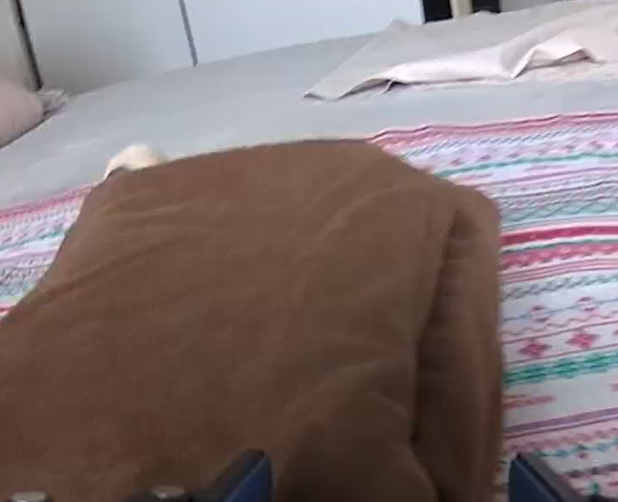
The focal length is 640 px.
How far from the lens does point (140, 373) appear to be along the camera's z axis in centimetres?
22.8

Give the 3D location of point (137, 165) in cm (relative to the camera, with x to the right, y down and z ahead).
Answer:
(-13.5, -6.9, 48.8)

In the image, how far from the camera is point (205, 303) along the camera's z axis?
0.869 feet

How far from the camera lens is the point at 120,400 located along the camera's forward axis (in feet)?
0.702

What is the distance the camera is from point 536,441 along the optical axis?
259 millimetres

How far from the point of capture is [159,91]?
135.9 centimetres

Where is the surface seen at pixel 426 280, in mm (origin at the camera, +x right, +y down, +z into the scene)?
(46, 11, 249)

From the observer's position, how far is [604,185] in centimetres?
48.5

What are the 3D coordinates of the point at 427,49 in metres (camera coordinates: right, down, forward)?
(0.209, -0.375, 1.122)

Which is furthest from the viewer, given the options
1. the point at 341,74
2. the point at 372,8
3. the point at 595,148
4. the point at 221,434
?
the point at 372,8

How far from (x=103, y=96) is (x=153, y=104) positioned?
380mm

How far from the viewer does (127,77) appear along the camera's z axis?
2414mm

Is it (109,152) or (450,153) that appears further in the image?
(109,152)

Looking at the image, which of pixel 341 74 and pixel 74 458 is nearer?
pixel 74 458

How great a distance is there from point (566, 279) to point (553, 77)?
0.560 metres

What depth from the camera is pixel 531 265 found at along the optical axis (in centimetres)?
39.8

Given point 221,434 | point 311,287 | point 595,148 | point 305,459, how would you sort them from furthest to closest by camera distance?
1. point 595,148
2. point 311,287
3. point 221,434
4. point 305,459

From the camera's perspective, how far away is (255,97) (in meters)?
1.062

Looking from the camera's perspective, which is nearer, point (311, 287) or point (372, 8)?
point (311, 287)

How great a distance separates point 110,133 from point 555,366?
98.2 cm

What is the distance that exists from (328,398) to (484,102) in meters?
0.669

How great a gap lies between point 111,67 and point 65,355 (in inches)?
94.47

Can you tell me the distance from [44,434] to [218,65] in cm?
139.6
